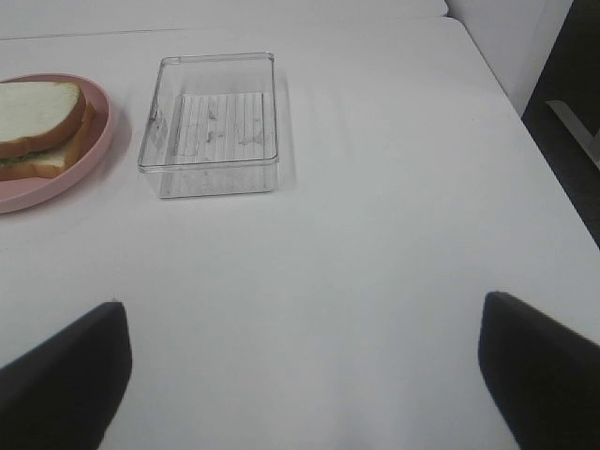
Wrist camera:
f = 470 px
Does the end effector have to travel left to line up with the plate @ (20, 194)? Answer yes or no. yes
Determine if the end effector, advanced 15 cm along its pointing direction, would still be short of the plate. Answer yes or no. yes
